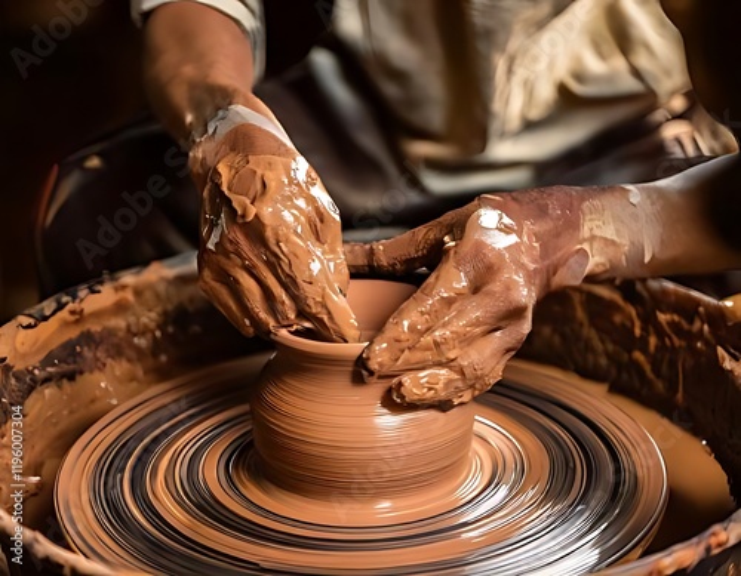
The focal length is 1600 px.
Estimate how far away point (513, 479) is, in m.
0.828
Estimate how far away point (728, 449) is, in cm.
88.1
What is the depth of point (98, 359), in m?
0.960
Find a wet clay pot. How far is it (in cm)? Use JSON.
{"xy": [353, 419], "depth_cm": 77.8}
